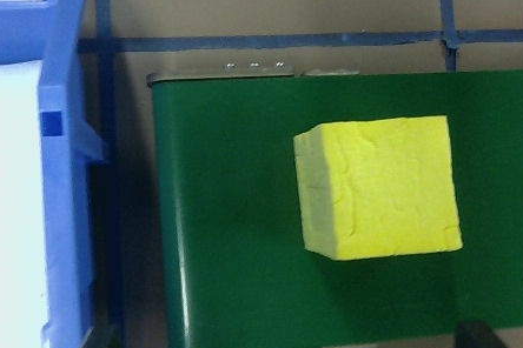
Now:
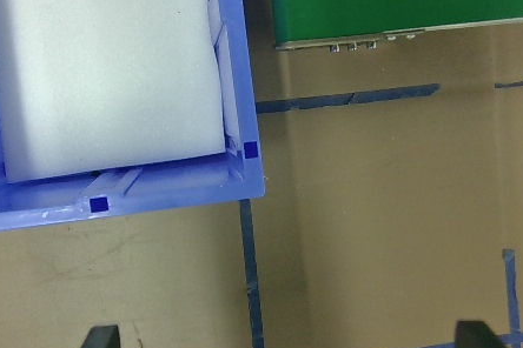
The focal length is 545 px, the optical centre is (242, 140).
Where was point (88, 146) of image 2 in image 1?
out of view
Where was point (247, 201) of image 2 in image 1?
out of view
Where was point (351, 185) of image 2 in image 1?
out of view
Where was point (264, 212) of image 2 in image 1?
out of view
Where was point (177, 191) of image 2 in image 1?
out of view
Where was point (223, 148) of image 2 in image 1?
out of view
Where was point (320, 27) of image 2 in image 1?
[232, 343]
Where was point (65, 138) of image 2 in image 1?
out of view
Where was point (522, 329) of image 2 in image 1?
out of view
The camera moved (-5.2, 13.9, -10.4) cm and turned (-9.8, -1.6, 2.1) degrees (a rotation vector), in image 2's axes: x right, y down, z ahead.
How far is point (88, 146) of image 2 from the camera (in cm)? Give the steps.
In image 1: out of view, so can't triangulate
Estimated depth ≈ 42.4 cm
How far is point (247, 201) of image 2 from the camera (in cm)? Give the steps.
In image 1: out of view, so can't triangulate
Estimated depth ≈ 47.8 cm
